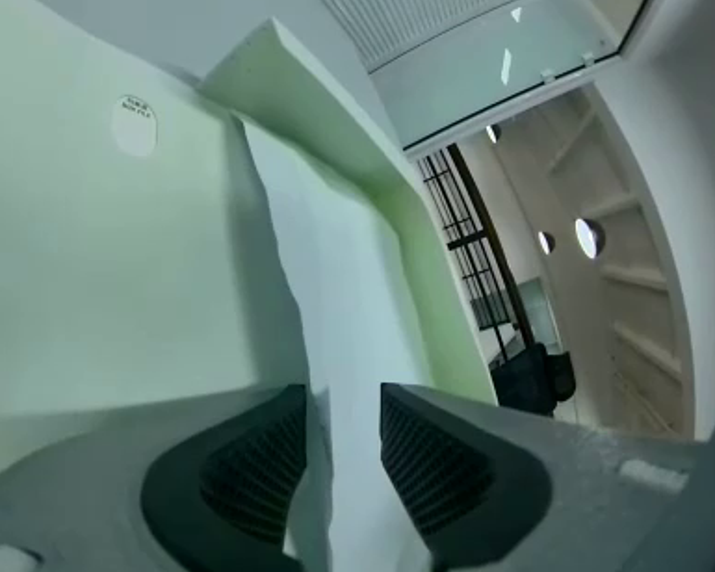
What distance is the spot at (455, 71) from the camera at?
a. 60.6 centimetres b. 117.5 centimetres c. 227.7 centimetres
b
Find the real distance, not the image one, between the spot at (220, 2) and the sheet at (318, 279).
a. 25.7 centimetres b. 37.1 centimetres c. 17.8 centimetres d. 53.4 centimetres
a
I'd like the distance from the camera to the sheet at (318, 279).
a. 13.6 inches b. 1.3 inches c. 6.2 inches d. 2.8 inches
c
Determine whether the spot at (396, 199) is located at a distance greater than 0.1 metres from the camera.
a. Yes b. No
a
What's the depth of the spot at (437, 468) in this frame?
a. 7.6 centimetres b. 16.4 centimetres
a
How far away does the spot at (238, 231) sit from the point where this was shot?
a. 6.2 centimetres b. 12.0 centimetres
b
